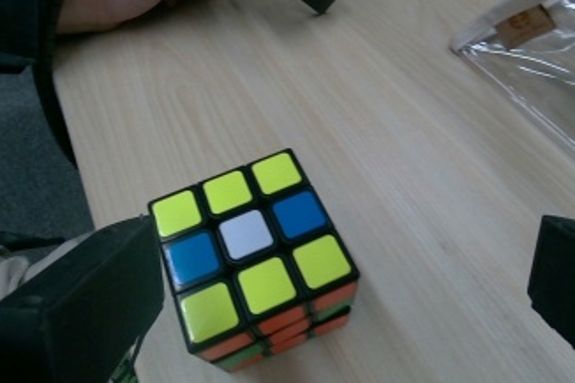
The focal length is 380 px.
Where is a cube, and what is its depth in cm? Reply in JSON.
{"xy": [261, 270], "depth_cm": 12.1}
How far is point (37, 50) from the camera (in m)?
0.24
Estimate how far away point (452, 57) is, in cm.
25.1
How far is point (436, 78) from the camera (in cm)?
24.1
